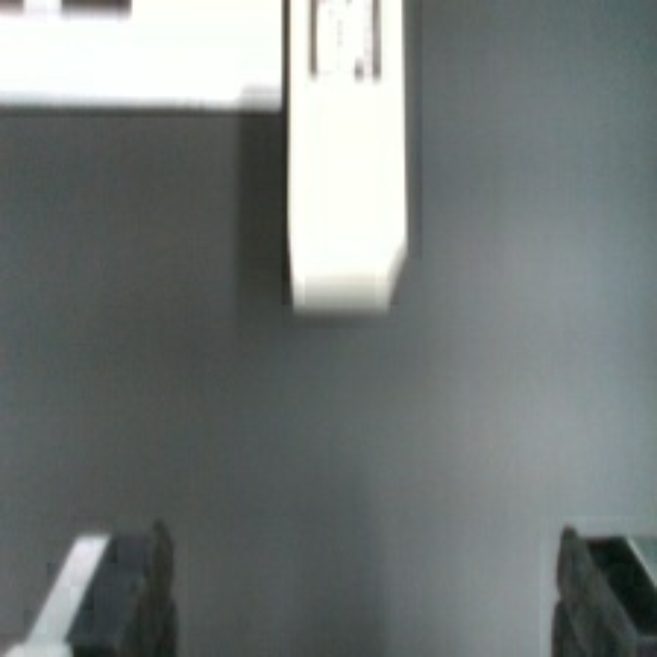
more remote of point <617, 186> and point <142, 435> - point <617, 186>
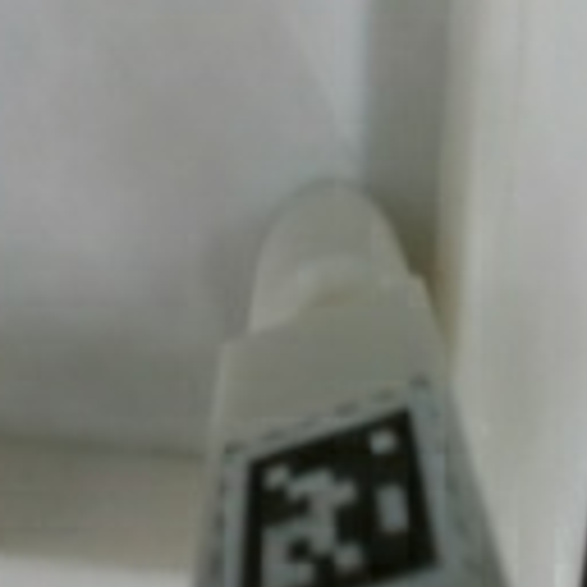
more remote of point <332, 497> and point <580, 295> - point <580, 295>
